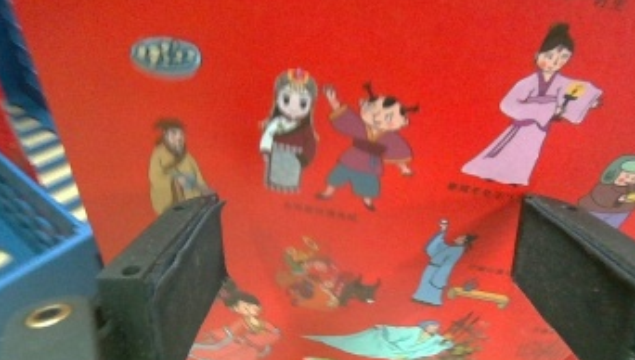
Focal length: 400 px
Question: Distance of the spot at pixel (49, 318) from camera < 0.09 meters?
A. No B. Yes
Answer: B

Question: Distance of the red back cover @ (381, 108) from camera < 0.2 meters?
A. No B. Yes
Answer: B

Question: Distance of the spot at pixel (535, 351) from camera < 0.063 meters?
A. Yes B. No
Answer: B

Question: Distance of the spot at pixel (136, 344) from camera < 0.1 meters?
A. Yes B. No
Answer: A

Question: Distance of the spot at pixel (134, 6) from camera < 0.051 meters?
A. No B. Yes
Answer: A

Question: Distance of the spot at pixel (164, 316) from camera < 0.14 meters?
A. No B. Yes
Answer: B

